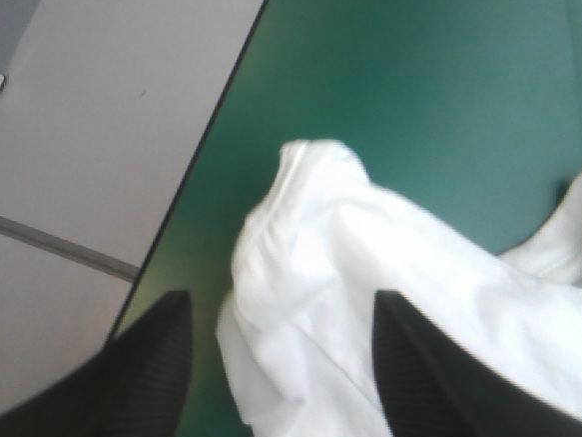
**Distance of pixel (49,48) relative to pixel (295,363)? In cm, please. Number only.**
21.7

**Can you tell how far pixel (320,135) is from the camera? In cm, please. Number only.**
24.0

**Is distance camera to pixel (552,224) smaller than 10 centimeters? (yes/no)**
no

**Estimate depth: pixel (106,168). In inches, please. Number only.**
10.2

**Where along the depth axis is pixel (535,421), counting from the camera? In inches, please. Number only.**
2.7

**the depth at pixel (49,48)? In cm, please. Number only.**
27.3

